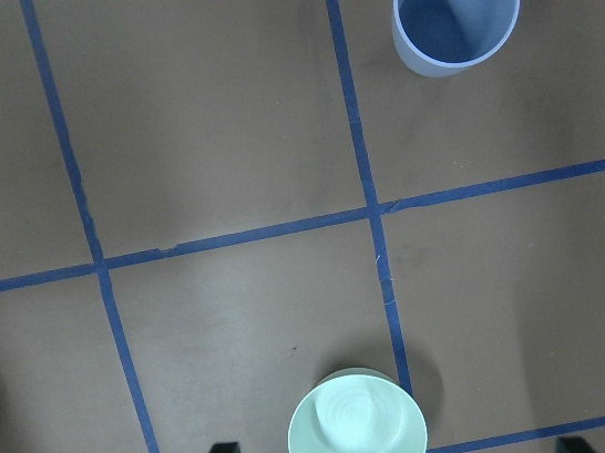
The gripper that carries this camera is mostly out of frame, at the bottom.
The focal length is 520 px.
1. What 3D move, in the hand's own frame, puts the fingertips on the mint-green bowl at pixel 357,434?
left 12 mm, down 135 mm and forward 308 mm
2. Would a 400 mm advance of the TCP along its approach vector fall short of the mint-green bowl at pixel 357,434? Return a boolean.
false
